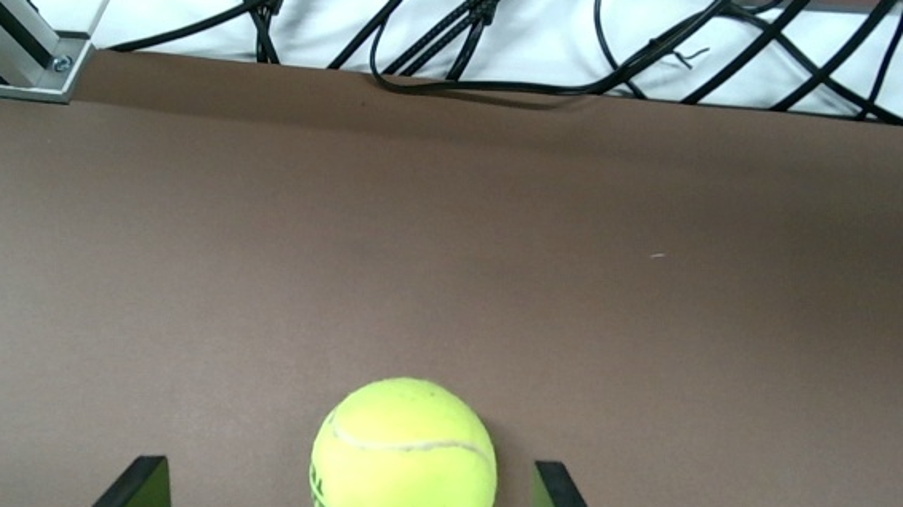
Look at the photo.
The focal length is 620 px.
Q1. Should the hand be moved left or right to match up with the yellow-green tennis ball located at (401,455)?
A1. Right

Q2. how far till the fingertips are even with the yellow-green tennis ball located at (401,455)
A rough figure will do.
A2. ~3 centimeters

